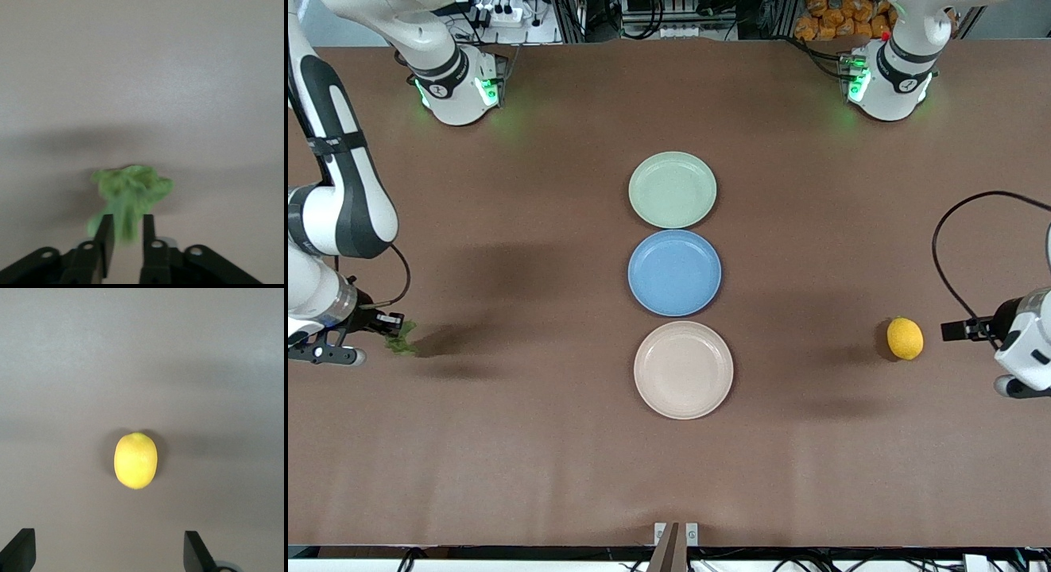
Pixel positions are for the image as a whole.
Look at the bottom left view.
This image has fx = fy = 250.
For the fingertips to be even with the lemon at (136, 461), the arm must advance 181 mm.
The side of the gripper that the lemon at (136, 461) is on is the right.
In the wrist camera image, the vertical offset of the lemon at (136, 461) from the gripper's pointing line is 28 mm up.
